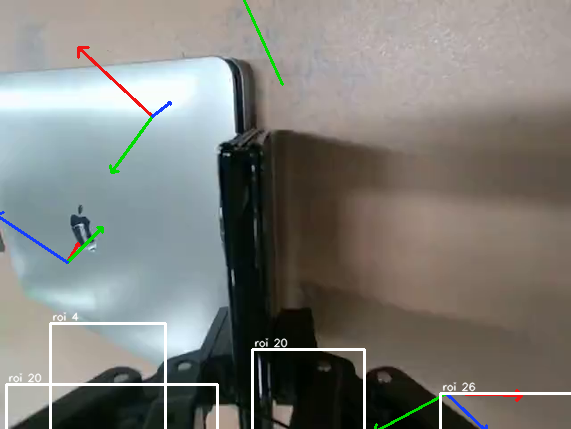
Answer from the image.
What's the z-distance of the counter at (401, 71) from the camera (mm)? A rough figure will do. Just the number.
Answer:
126
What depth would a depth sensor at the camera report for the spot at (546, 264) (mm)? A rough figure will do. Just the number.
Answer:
120
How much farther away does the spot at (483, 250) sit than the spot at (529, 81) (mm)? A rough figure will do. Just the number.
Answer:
21
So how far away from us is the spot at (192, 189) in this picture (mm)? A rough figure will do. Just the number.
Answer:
183
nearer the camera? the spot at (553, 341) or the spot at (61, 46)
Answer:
spot at (553, 341)
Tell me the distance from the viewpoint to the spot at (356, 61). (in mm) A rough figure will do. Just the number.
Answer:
133
